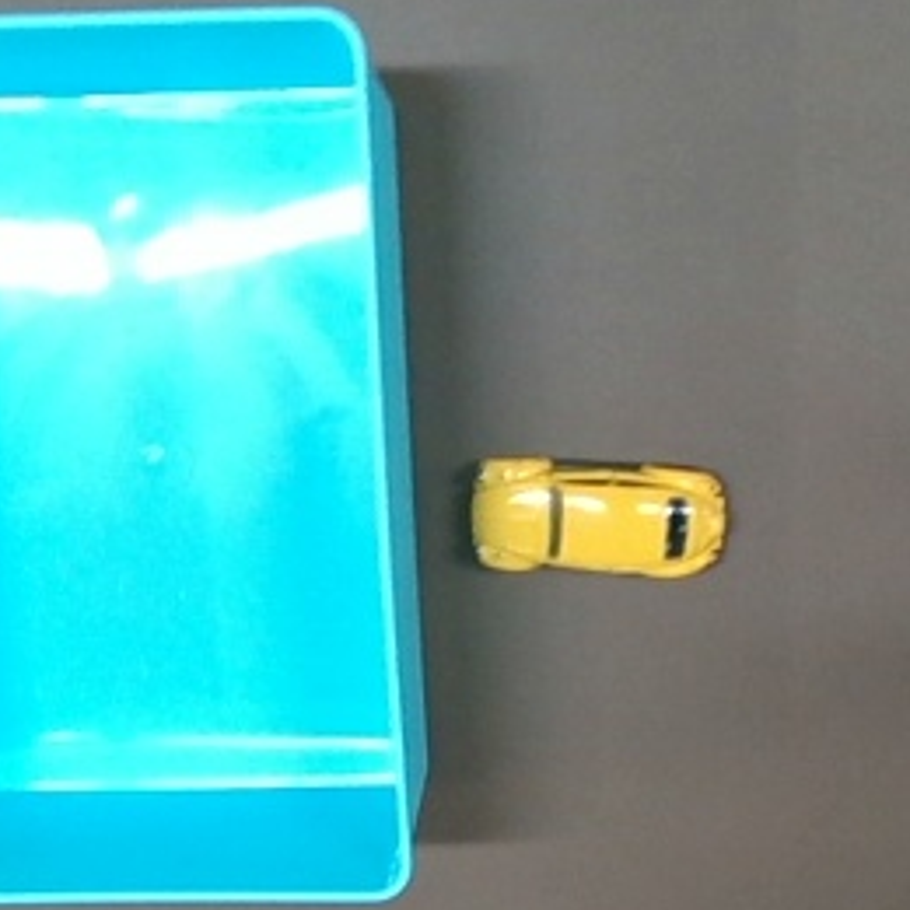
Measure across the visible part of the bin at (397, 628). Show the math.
Actual size ≈ 32.3 cm
Edges: (24, 16), (65, 904)
Size in pixels = sqrt((65 - 24)^2 + (904 - 16)^2) = 889 px
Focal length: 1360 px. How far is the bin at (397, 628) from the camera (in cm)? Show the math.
Distance from the camera = focal length * actual size / size in pixels = 1360 * 32.3 / 889 = 49.4 cm
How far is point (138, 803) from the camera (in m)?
0.602
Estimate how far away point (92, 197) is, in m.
0.558
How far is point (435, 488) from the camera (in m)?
0.587
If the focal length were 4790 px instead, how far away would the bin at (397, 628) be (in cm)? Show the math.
Distance from the camera = focal length * actual size / size in pixels = 4790 * 32.3 / 889 = 174.0 cm
